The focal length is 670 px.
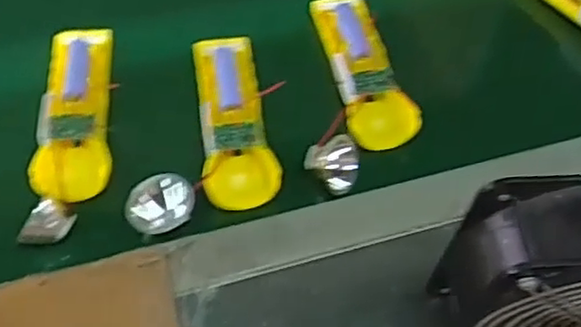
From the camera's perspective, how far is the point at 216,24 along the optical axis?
59.8 centimetres

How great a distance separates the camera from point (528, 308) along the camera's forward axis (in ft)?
1.115

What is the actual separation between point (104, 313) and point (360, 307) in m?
0.166

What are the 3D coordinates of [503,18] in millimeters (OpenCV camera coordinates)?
(184, -125, 587)

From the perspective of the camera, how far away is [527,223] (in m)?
0.335

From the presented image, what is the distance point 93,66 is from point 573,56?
14.96 inches

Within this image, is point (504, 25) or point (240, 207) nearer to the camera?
point (240, 207)

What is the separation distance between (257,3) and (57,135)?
0.210 m

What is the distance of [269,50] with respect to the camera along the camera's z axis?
570 millimetres

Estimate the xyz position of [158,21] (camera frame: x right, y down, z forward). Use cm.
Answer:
(-12.0, -12.8, 61.0)

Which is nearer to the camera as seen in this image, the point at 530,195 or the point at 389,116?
the point at 530,195

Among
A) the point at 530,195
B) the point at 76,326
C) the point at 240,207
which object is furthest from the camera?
the point at 240,207

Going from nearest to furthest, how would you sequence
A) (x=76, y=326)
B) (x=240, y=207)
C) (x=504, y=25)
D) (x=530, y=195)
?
1. (x=530, y=195)
2. (x=76, y=326)
3. (x=240, y=207)
4. (x=504, y=25)

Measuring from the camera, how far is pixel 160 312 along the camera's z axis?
16.61 inches

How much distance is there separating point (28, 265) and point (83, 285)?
8.9 cm

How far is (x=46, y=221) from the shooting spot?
443 millimetres

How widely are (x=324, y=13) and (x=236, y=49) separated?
0.279ft

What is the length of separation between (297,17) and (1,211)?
28.6cm

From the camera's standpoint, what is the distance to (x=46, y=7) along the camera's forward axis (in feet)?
2.042

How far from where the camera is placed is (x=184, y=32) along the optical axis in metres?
0.605

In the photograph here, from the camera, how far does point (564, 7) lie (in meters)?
0.550

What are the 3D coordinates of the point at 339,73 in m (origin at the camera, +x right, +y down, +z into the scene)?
(0.038, -0.069, 0.522)

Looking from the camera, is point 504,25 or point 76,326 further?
point 504,25
